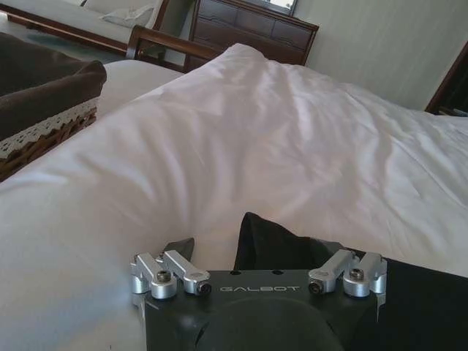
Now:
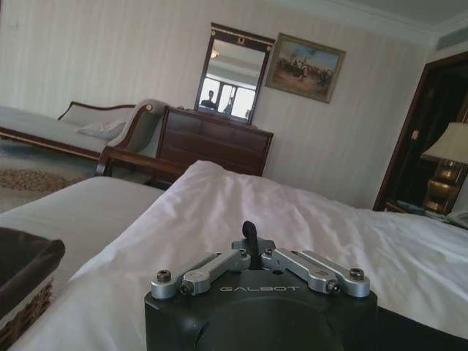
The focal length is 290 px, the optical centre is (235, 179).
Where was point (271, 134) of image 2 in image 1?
[316, 28]
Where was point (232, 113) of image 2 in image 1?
[272, 2]
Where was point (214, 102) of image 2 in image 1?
out of view
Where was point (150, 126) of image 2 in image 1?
[179, 15]
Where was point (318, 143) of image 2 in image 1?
[368, 42]
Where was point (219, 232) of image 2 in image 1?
[271, 99]
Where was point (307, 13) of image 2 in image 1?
out of view
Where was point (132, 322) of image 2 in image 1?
[192, 143]
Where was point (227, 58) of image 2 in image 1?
out of view
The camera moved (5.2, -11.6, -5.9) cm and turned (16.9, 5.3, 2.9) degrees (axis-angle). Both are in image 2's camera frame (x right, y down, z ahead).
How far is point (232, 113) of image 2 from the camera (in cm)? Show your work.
In image 1: (272, 2)
Lens distortion: small
Without the rotation = (272, 2) rotated by (-16.9, -5.3, -2.9) degrees = (236, 104)
Parallax in y = 104 - 113 = -9 px, too small to triangulate
Depth ≈ 343.7 cm
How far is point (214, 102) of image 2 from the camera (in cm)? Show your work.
In image 1: out of view, so can't triangulate
Depth ≈ 340.1 cm
